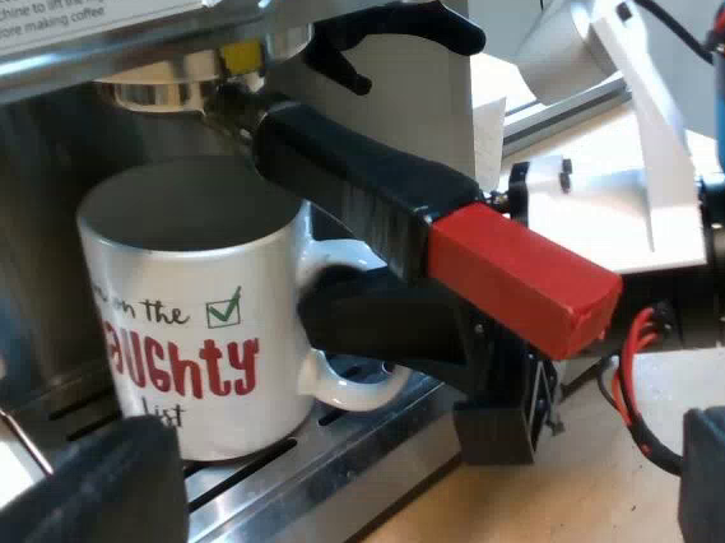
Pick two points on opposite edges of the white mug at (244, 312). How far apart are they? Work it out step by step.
Real span ≈ 11.8 cm
Edge pixels: (205, 157), (277, 439)
Span in pixels = √((277 - 205)² + (439 - 157)²) = 291 px
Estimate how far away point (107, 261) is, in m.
0.266
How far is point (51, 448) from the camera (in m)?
0.311
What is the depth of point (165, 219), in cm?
28.5
